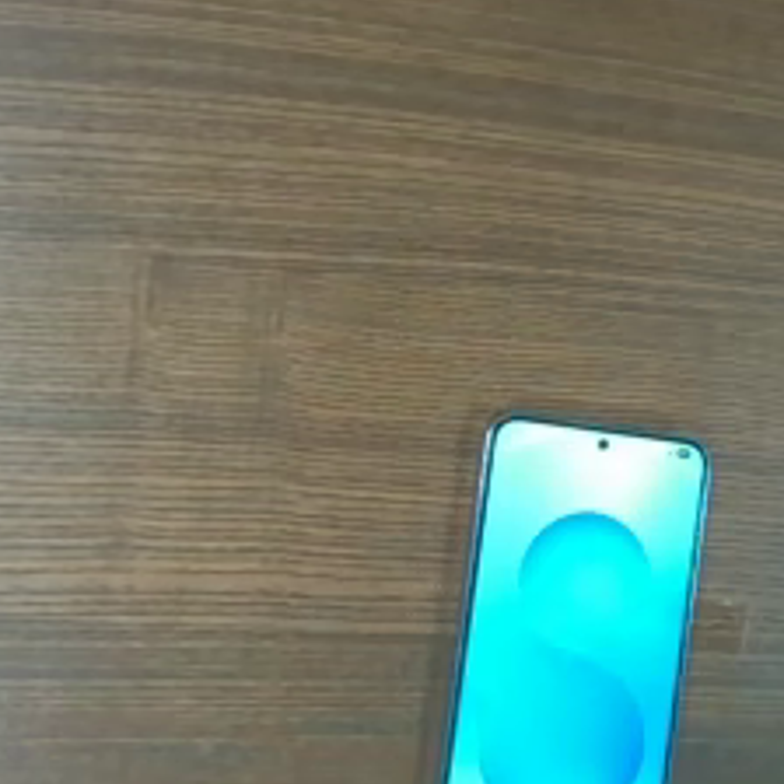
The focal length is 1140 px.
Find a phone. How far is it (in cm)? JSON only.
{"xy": [593, 491], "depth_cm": 34.2}
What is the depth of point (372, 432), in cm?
33.4
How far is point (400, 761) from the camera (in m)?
0.333
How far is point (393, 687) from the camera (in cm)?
33.3
